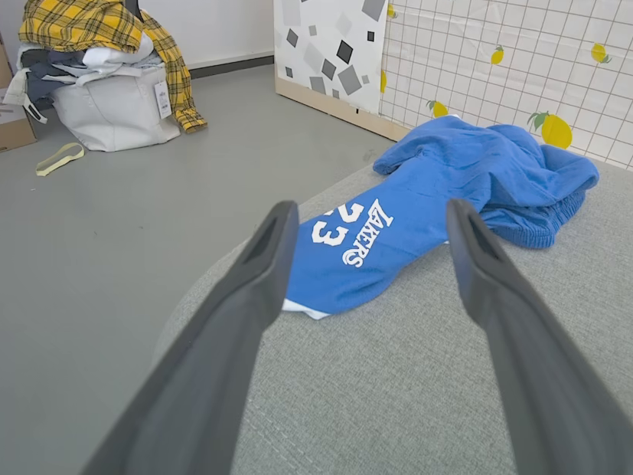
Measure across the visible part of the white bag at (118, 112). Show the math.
Actual size ≈ 29.1 cm
Edges: (65, 125), (157, 104)
Size in pixels = √((157 − 65)² + (125 − 104)²) = 94 px
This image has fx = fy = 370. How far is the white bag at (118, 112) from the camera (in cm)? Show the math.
Depth = focal length × actual size / size in pixels = 370 × 29.1 / 94 = 114.5 cm
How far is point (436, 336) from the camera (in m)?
0.252
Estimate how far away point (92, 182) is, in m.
1.038
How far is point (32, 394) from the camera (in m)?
0.558
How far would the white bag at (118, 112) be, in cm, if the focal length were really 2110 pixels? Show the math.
Depth = focal length × actual size / size in pixels = 2110 × 29.1 / 94 = 653.2 cm
